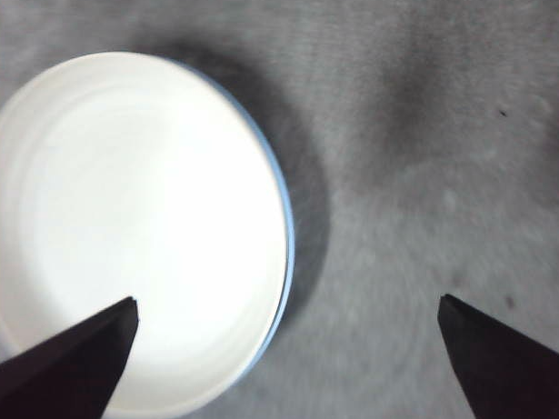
Distance of pixel (373, 279) from the lens?
A: 209 mm
B: 104 mm
-> A
what depth is pixel (307, 81) at
A: 213 mm
B: 127 mm
-> A
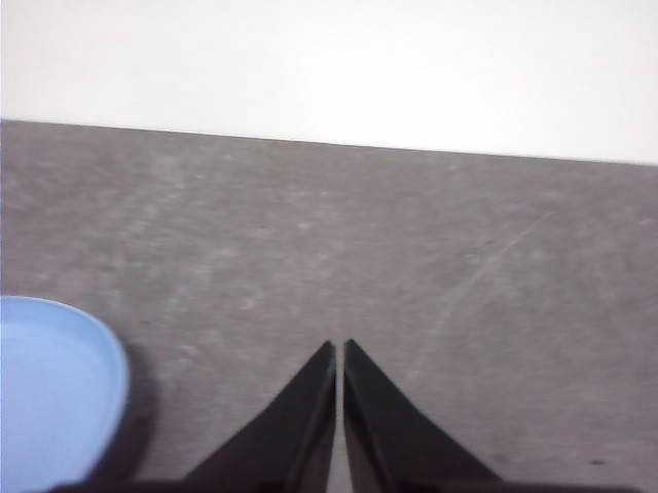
Distance of pixel (337, 235) from the lens?
A: 260 mm
B: 459 mm
C: 148 mm
-> B
what depth is pixel (269, 174) at
A: 211 mm
B: 354 mm
C: 593 mm
-> C
